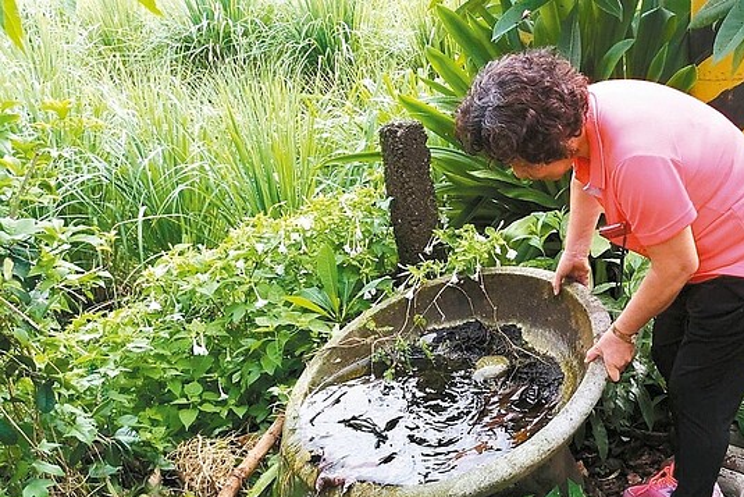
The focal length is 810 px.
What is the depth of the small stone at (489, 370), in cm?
252.7
